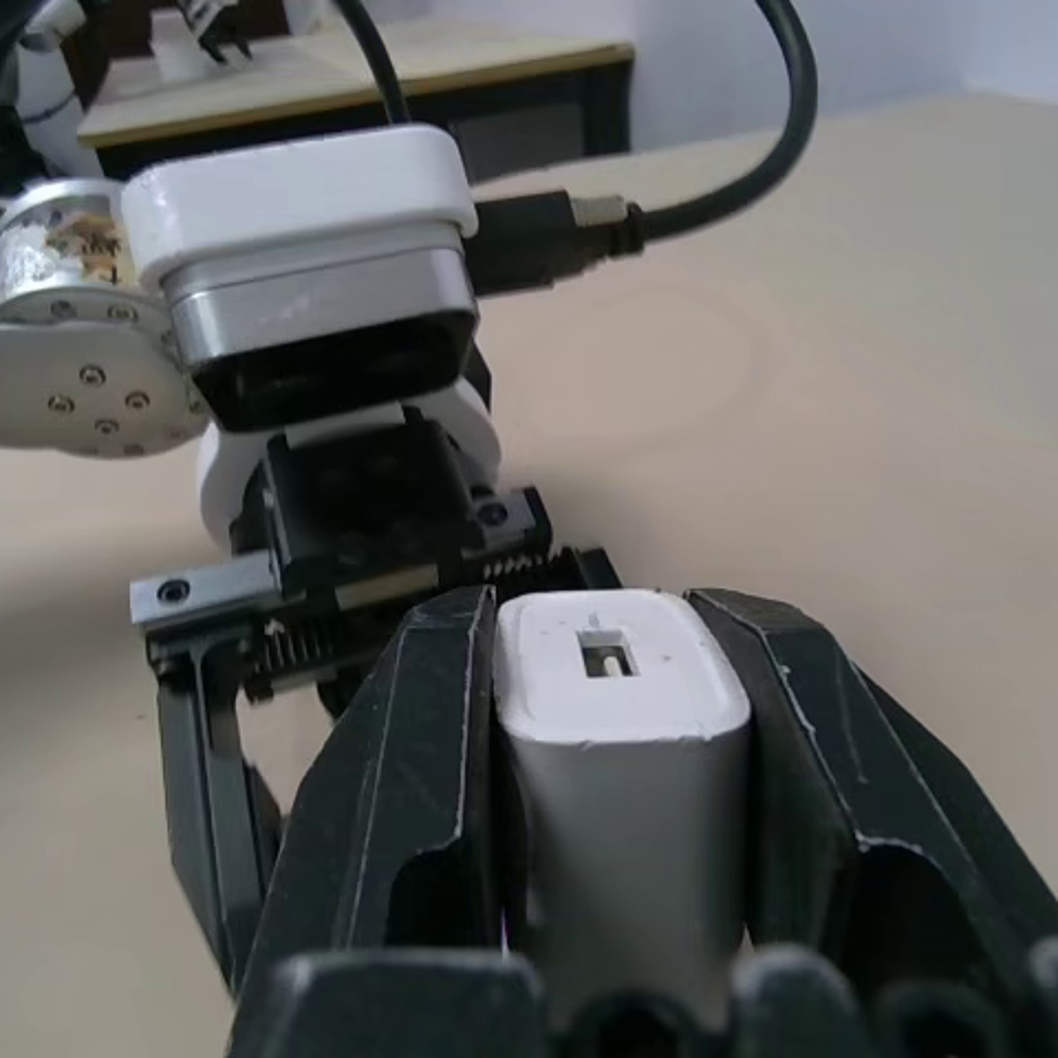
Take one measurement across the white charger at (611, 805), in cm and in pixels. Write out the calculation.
Real size ≈ 1.8 cm
Endpoints: (522, 808), (745, 802)
Size in pixels = sqrt((745 - 522)^2 + (808 - 802)^2) = 223 px
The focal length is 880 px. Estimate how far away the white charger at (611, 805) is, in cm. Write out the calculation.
Depth = focal length * real size / size in pixels = 880 * 1.8 / 223 = 7.1 cm
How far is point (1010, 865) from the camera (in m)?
0.060
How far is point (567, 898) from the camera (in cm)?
7.2
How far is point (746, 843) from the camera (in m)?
0.074
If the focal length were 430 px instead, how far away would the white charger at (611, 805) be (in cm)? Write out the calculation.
Depth = focal length * real size / size in pixels = 430 * 1.8 / 223 = 3.5 cm
